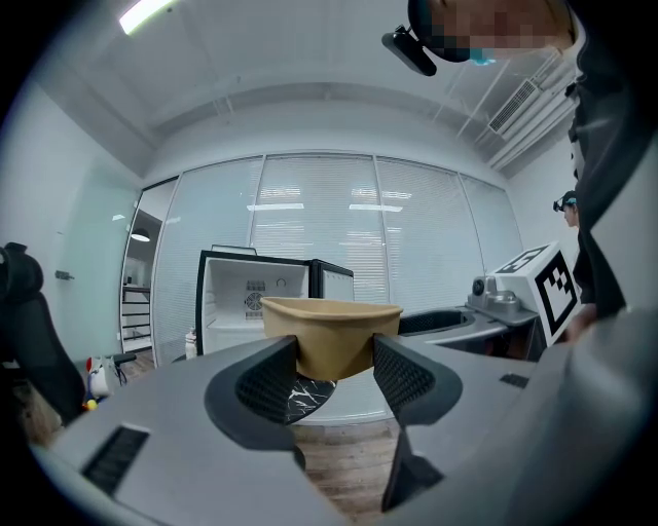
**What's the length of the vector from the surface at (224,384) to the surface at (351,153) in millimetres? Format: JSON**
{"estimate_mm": 1742}

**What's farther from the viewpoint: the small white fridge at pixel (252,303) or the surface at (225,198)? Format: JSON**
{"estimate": "surface at (225,198)"}

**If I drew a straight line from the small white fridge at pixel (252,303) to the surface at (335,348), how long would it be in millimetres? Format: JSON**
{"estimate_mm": 707}

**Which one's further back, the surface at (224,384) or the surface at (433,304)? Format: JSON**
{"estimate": "surface at (433,304)"}

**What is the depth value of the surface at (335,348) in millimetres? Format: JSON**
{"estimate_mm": 85}

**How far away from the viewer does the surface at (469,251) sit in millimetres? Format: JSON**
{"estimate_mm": 1225}

